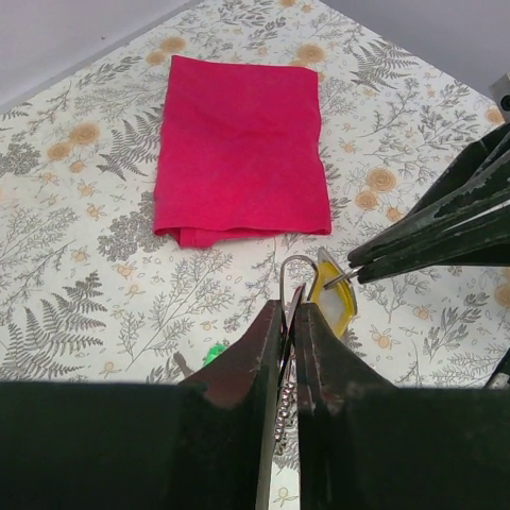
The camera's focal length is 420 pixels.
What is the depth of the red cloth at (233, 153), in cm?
54.6
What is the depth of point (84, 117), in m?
0.576
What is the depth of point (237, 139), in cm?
54.4
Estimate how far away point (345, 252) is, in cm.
49.8
